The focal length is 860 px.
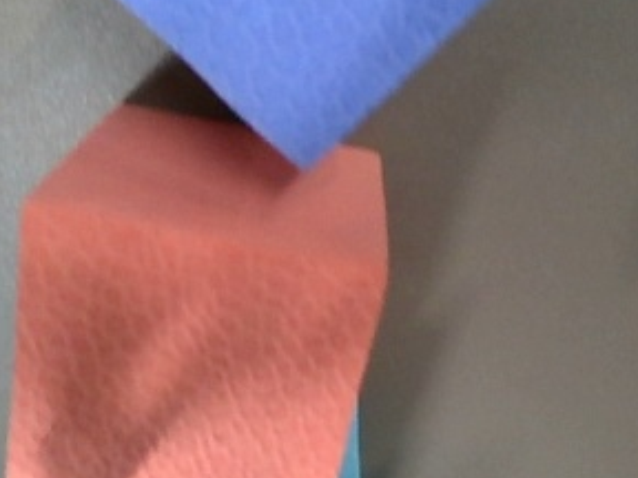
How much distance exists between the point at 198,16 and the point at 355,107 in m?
0.026

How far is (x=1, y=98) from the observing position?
0.626 ft

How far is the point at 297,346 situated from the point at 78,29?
8.9cm

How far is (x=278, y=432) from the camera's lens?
0.150m

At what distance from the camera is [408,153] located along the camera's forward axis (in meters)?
0.194

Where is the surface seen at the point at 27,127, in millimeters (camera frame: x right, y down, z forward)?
(-65, -25, 194)

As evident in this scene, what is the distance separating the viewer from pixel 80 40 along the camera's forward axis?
7.31 inches

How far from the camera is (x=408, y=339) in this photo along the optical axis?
21.2 cm

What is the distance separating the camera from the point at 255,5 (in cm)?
12.3

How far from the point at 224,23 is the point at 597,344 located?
0.133 meters

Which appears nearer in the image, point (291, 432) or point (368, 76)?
point (368, 76)

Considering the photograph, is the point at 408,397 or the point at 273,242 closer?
the point at 273,242

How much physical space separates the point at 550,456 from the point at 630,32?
4.38 inches

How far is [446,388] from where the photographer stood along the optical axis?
8.57 inches

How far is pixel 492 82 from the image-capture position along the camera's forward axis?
187 millimetres

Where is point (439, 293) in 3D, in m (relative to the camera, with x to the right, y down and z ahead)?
(0.029, 0.013, 0.207)

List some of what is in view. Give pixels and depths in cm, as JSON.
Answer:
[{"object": "orange-red block", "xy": [200, 341], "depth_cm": 14.3}]
